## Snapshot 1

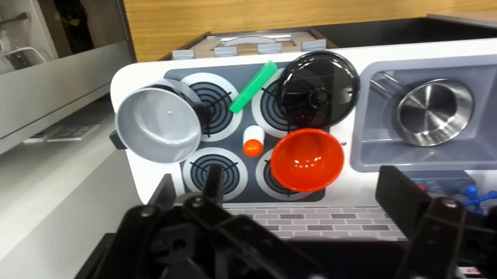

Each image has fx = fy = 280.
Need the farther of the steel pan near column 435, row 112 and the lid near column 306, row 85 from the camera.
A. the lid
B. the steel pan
B
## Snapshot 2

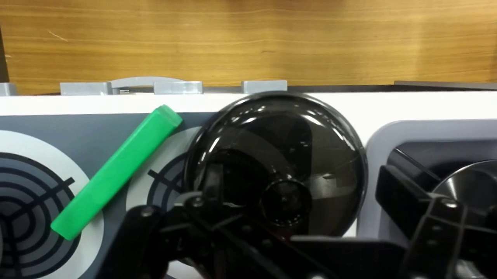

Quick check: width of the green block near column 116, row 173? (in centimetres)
1.6 cm
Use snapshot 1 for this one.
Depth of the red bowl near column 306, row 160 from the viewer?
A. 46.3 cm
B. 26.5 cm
A
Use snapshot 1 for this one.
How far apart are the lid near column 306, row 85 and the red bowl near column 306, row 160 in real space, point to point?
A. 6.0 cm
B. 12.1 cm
B
